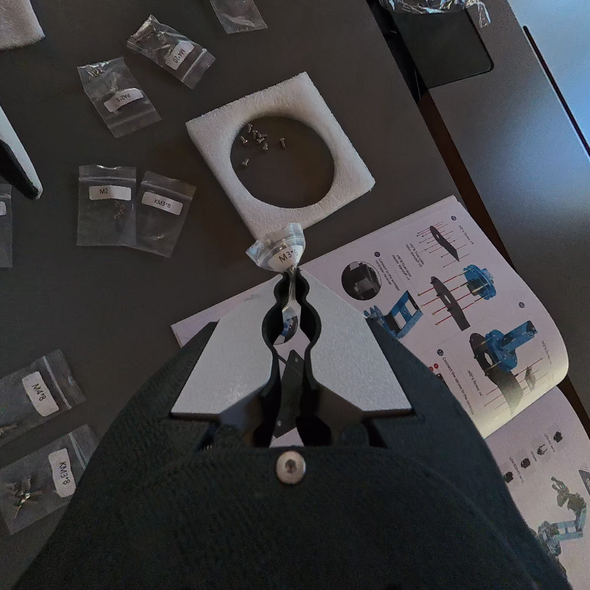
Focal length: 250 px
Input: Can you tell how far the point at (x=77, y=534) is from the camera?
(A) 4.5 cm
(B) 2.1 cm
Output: (A)
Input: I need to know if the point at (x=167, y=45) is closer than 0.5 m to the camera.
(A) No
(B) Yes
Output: (B)
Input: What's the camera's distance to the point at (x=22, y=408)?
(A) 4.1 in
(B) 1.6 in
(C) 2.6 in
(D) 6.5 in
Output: (D)
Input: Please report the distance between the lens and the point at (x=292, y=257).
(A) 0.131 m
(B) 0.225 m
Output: (A)
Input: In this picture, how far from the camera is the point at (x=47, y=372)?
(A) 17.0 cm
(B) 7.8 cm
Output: (A)
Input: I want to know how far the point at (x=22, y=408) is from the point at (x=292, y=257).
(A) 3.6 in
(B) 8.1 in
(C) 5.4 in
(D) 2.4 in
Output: (B)
